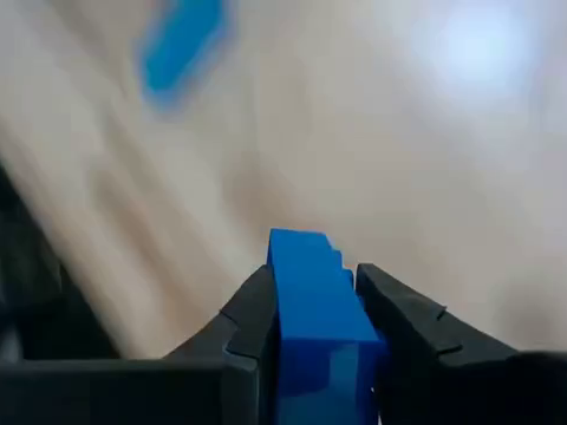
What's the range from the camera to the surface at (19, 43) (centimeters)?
30.6

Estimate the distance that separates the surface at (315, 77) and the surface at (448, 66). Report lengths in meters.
0.071

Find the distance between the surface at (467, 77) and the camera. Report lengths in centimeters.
19.5

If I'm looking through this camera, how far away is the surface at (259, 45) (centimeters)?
23.3

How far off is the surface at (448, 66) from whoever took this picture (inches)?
7.8

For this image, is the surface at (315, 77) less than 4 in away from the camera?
no

